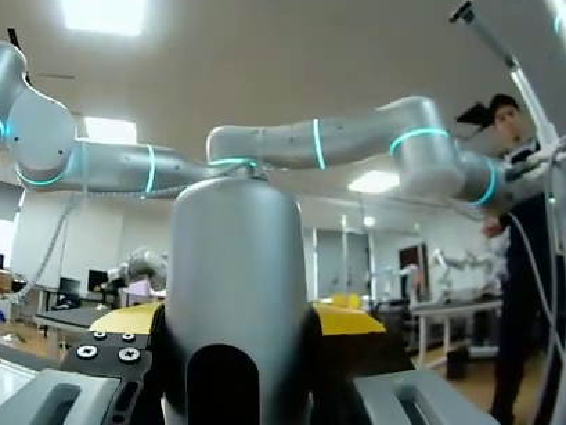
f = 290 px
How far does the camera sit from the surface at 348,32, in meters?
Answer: Approx. 1.815 meters.
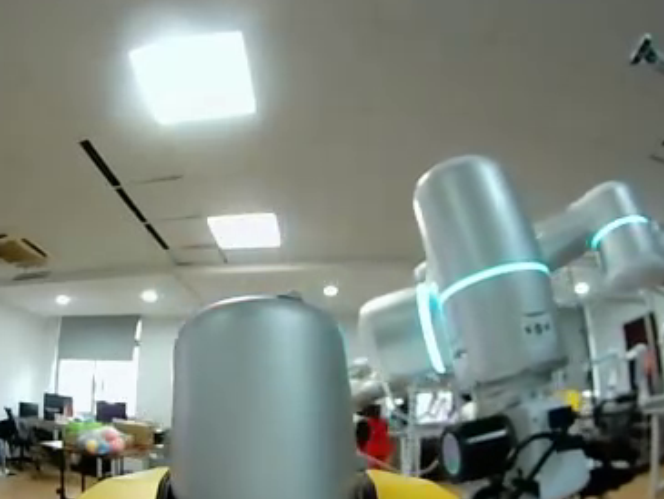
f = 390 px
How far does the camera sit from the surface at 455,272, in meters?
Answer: Approx. 0.285 meters.
